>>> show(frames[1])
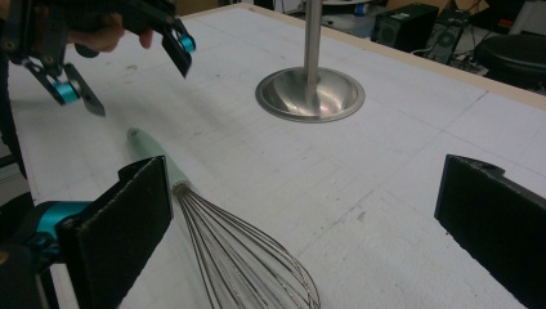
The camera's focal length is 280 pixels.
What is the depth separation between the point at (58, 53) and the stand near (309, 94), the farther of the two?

The stand near (309, 94) sits 15.6 cm further back.

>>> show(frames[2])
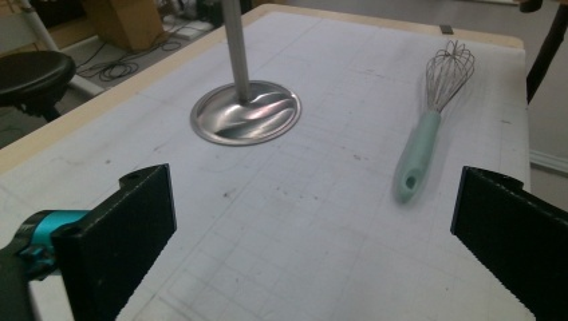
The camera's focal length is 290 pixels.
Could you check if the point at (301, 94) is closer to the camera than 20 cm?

no

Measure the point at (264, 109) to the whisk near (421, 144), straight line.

Roughly 19.4 cm in a straight line.

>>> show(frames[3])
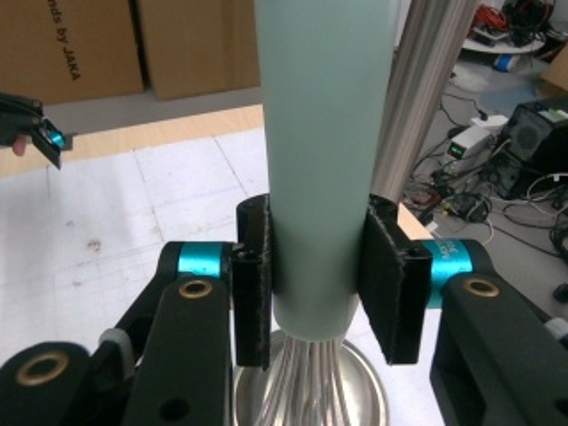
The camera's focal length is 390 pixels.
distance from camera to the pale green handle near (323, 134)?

Close to 7.1 cm.

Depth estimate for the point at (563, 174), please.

Close to 141.1 cm.

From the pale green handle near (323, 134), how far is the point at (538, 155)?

It comes to 163.0 cm.

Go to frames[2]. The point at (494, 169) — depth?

Approximately 30.0 cm.

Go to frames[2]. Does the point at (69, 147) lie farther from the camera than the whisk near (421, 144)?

yes

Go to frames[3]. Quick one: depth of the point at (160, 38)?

Somewhere near 174.0 cm.

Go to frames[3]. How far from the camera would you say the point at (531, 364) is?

The depth is 4.9 cm.

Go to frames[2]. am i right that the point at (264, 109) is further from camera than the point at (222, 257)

yes

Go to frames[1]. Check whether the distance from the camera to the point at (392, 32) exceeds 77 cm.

yes

